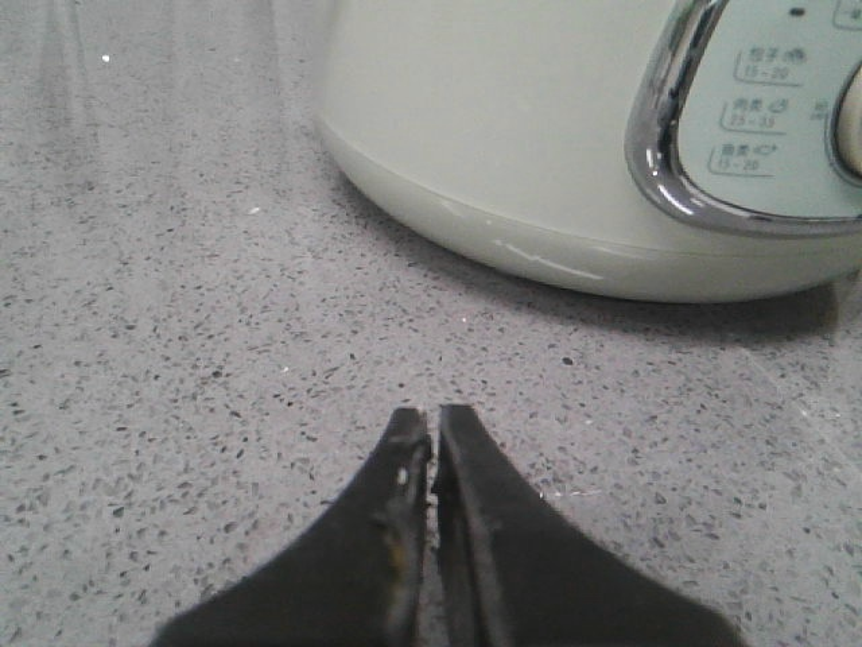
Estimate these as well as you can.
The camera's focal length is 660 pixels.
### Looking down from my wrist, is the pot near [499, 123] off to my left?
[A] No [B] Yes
[A]

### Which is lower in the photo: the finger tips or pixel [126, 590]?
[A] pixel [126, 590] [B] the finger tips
[A]

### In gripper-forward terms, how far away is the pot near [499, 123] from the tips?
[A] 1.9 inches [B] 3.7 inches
[B]

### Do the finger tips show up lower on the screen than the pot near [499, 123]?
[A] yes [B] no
[A]

